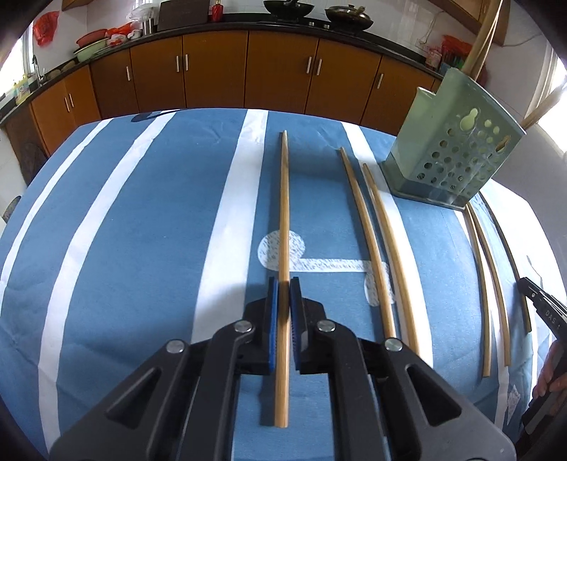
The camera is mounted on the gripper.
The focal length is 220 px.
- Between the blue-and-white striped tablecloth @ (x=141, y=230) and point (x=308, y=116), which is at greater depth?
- Point (x=308, y=116)
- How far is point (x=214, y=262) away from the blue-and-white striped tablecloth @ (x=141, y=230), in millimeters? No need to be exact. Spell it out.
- Sixty-three millimetres
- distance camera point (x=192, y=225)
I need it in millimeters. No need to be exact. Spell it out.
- One hundred forty-four millimetres
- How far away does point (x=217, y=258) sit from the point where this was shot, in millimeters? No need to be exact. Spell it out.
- One hundred thirty-two millimetres
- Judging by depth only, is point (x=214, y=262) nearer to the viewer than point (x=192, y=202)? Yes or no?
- Yes
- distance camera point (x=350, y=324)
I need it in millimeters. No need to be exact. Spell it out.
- One hundred eighteen millimetres
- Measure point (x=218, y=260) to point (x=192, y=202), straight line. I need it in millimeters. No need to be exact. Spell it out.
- Fifty-five millimetres
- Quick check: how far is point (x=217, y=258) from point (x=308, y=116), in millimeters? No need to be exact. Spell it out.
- Two hundred twenty-nine millimetres
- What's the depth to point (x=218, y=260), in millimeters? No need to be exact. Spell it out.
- One hundred thirty-one millimetres
